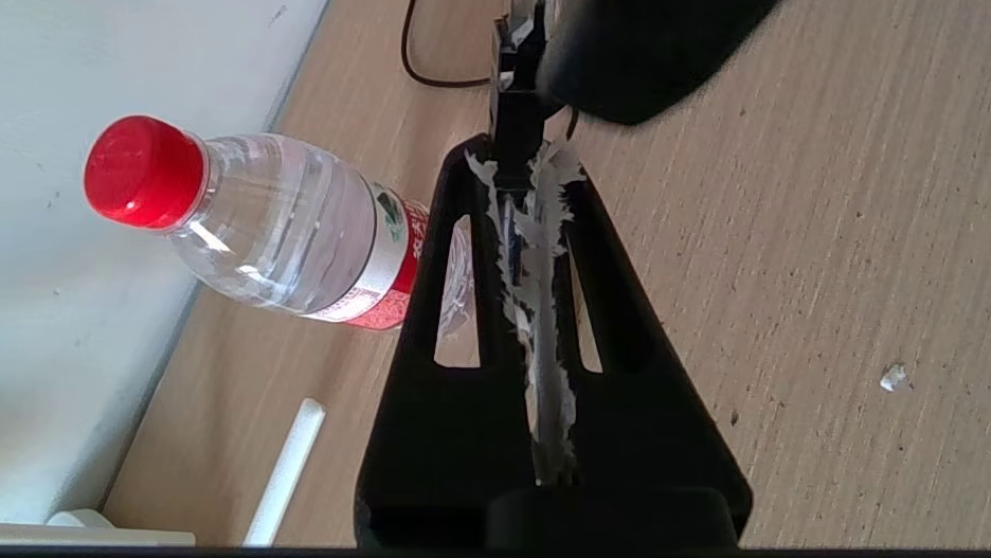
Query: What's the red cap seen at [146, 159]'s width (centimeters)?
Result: 3.3 cm
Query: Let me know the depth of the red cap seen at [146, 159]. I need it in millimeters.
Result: 196 mm
